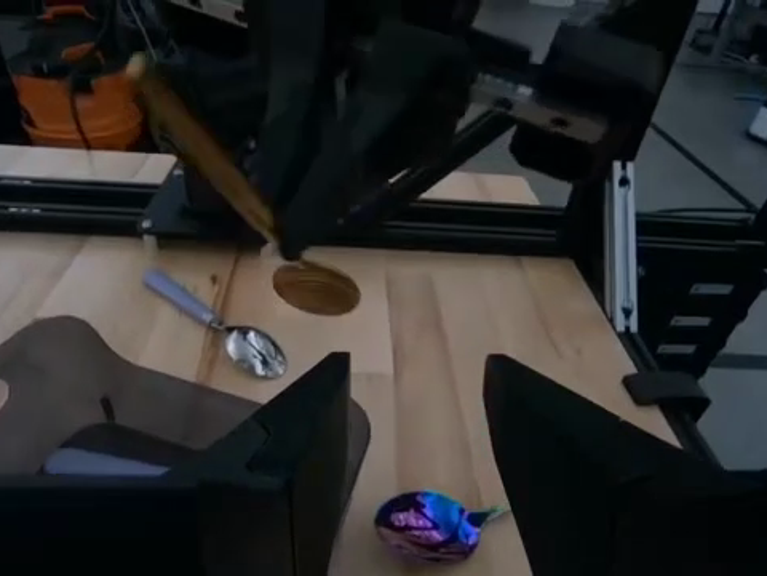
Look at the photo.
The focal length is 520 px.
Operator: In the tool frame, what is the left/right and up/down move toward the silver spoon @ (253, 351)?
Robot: left by 10.3 cm and down by 11.4 cm
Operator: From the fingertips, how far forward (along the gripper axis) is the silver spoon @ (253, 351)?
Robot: approximately 24.4 cm
